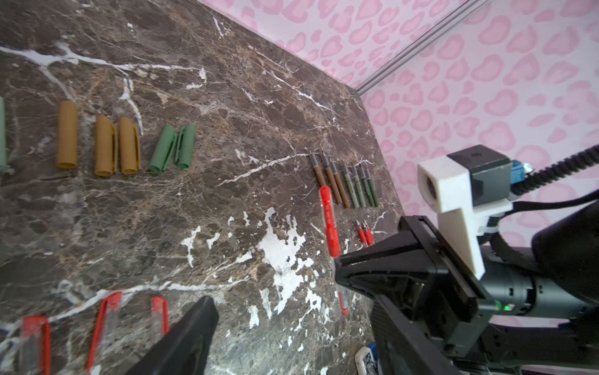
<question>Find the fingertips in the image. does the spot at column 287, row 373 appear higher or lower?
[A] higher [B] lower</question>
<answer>B</answer>
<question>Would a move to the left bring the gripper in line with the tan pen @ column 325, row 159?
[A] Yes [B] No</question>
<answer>B</answer>
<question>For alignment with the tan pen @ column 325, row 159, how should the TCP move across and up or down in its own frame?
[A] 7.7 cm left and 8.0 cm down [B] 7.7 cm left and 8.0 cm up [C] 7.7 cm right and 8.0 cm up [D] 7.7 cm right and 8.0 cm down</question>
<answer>D</answer>
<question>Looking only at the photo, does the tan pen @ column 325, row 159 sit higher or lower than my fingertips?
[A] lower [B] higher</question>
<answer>B</answer>
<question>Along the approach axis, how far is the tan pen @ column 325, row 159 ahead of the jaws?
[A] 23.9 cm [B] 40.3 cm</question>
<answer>B</answer>
